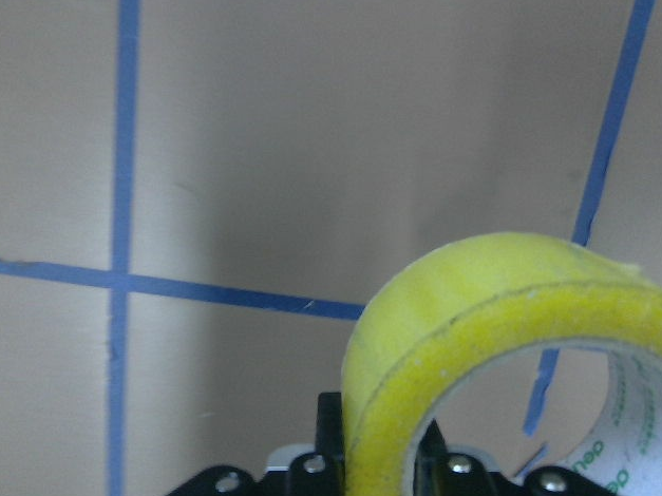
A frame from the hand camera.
Q1. i need the depth for the spot at 360,220
A. 25.8 cm
B. 80.7 cm
C. 142.7 cm
D. 45.6 cm
A1. A.

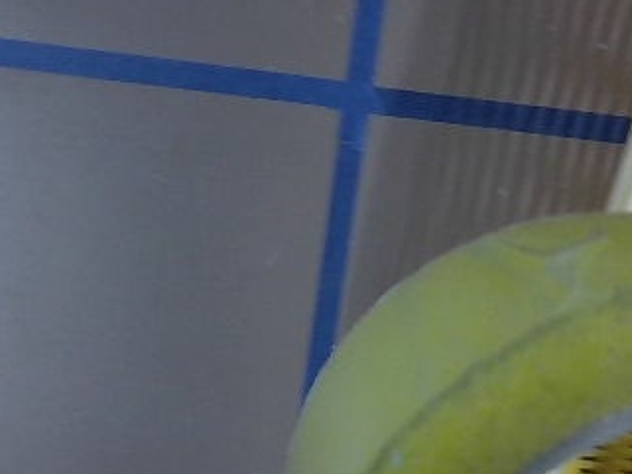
Q2. i need the depth for the spot at 404,368
A. 6.5 cm
B. 13.3 cm
A2. B.

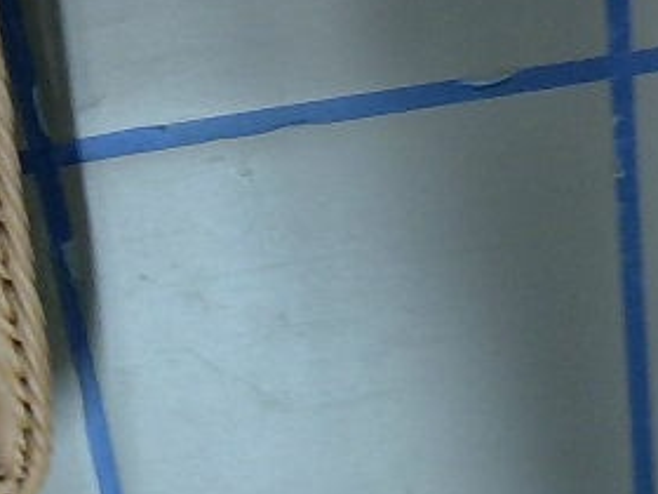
Q3. i need the depth for the spot at 468,410
A. 76.9 cm
B. 48.5 cm
A3. B.

